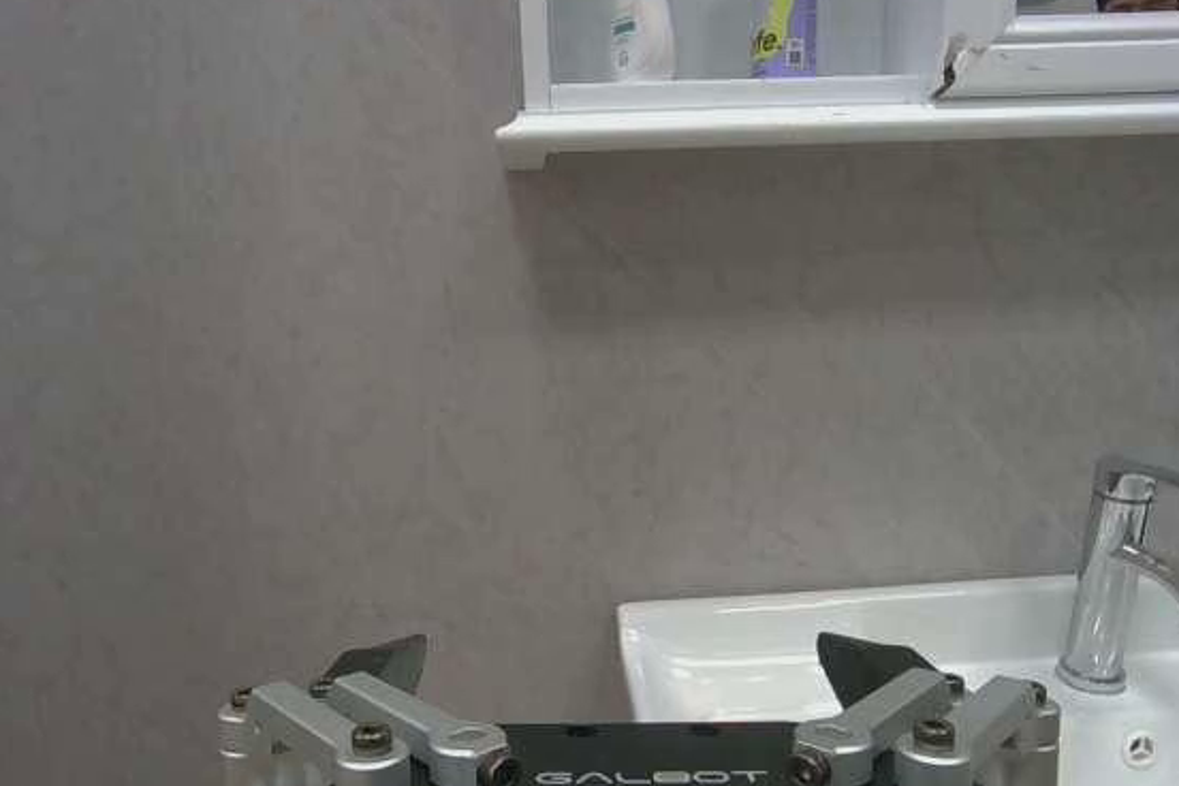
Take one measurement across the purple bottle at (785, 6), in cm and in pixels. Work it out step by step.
Real span ≈ 4.1 cm
Endpoints: (755, 6), (816, 6)
Span in pixels = 816 - 755 = 61 px
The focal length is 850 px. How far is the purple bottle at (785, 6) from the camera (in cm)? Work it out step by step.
Distance from the camera = focal length * real span / span in pixels = 850 * 4.1 / 61 = 57.1 cm
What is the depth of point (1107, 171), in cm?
67.6
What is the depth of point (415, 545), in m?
0.716
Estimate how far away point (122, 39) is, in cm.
61.8
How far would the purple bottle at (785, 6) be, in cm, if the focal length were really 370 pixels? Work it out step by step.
Distance from the camera = focal length * real span / span in pixels = 370 * 4.1 / 61 = 24.9 cm
